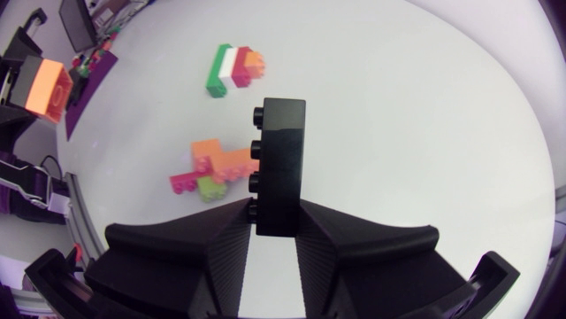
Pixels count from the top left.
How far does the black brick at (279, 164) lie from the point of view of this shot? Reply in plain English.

The estimated depth of the black brick at (279, 164) from the camera is 4 inches.

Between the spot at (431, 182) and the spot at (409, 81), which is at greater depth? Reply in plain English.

Between the spot at (431, 182) and the spot at (409, 81), the more distant from the lens is the spot at (409, 81).

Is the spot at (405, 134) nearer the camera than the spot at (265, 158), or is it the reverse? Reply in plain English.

Comparing the spot at (405, 134) with the spot at (265, 158), the nearer to the camera is the spot at (265, 158).

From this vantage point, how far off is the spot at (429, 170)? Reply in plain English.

The image puts the spot at (429, 170) at a depth of 8 inches.

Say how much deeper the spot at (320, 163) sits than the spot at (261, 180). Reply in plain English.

Depth-wise, the spot at (320, 163) exceeds the spot at (261, 180) by 5 inches.

